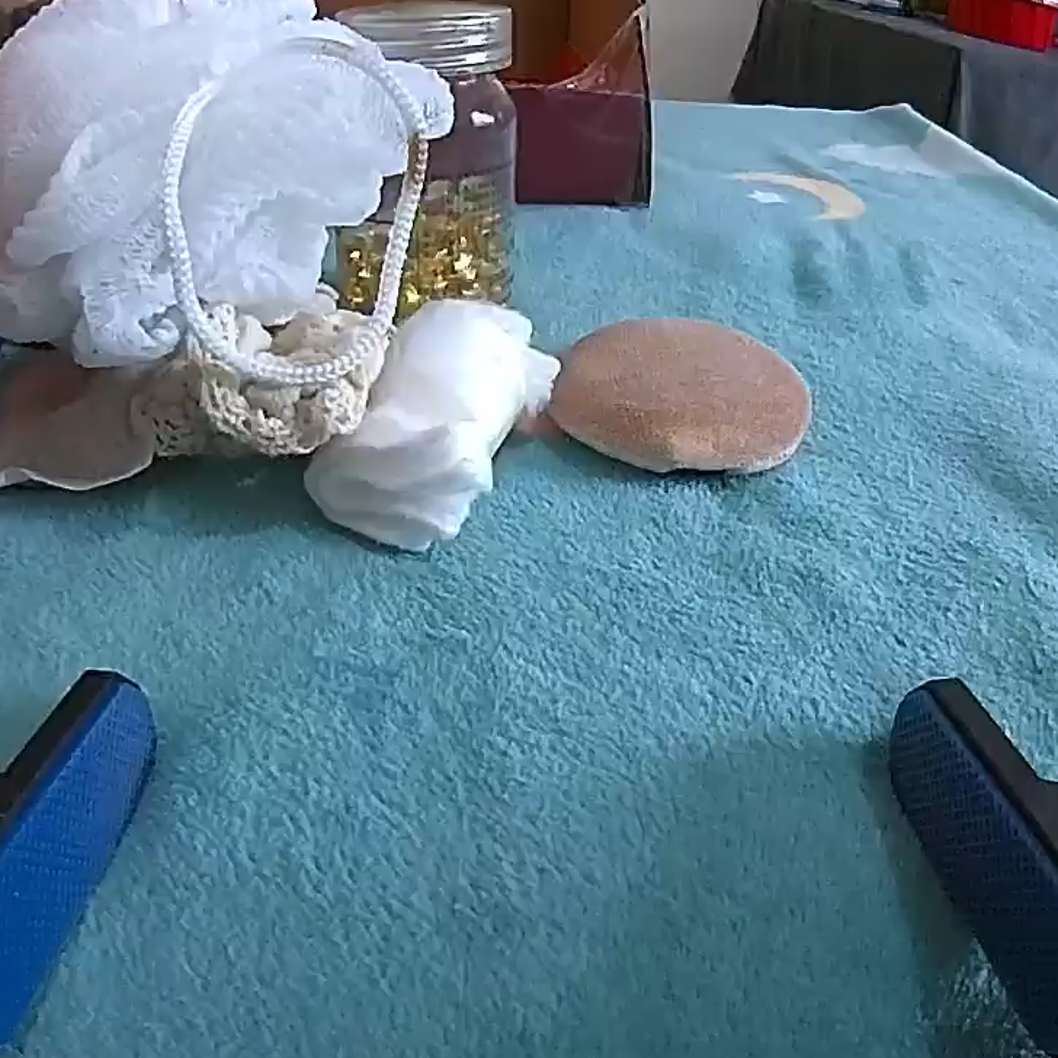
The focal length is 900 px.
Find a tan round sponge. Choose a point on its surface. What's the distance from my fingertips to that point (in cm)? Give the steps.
Where the fingertips would meet: pixel (524, 679), depth ≈ 12.9 cm
Tan round sponge: pixel (679, 396), depth ≈ 16.8 cm
Ahead = object depth - fingertip depth = 16.8 - 12.9 = 3.9 cm
Right of the fingertips ≈ 3.0 cm
Down from the fingertips ≈ -4.3 cm
Total distance = √(ahead² + right² + down²) = √(3.9² + 3.0² + (-4.3)²) = 6.5 cm
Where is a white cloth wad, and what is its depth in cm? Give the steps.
Pixel: (439, 422)
Opposite edges: (376, 385), (493, 462)
Span in the image = √((493 - 376)² + (462 - 385)²) = 140 px
True span ≈ 2.3 cm
Distance = focal length · true span / span in the image = 900 · 2.3 / 140 = 14.8 cm
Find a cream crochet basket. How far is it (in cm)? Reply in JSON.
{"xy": [272, 393], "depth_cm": 13.5}
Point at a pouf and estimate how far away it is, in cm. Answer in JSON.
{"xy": [178, 160], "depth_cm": 12.0}
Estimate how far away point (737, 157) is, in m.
0.385
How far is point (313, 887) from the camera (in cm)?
9.0
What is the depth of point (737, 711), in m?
0.113
